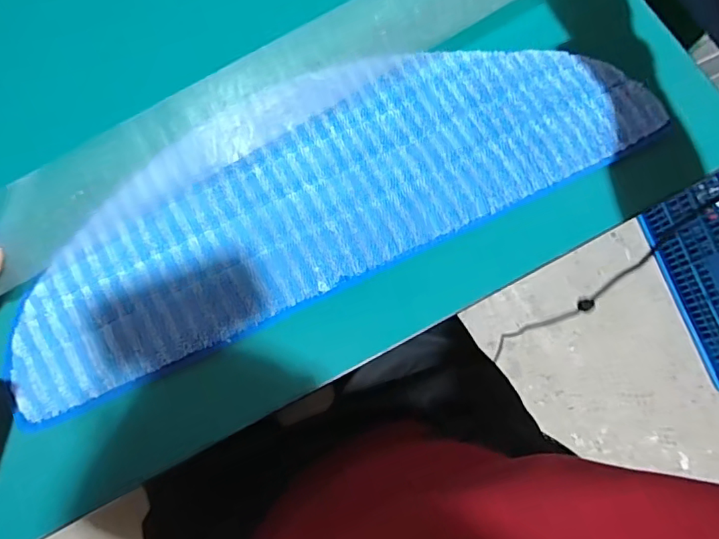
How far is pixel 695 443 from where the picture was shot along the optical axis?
3.692 feet

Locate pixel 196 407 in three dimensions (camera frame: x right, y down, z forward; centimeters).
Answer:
(-11.5, 9.7, 35.5)

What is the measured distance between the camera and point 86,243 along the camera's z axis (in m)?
0.348

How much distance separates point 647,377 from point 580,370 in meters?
0.148

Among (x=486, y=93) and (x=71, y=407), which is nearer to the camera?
(x=71, y=407)

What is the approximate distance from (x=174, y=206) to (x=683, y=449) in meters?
1.178

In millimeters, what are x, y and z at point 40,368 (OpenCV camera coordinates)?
(-209, 65, 323)

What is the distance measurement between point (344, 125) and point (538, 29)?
20.8cm

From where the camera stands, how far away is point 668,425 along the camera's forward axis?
1129 millimetres

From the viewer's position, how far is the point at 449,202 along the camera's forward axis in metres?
0.385

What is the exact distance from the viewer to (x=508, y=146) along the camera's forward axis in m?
0.400

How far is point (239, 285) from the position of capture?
0.351 metres

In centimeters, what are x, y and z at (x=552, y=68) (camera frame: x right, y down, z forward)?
(15.4, -16.1, 42.6)

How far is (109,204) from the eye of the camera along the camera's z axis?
0.359 metres

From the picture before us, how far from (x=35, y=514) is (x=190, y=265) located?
18.5cm

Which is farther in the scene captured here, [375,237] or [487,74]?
[487,74]

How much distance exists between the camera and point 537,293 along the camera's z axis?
1178mm

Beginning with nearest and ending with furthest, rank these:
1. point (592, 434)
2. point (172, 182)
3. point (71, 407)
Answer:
1. point (71, 407)
2. point (172, 182)
3. point (592, 434)

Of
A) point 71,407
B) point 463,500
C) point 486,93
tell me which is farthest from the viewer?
point 486,93

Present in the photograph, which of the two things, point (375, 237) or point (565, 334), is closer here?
point (375, 237)

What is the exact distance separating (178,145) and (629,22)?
15.64 inches

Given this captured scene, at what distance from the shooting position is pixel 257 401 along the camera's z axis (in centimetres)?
35.7

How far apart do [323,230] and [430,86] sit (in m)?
0.148
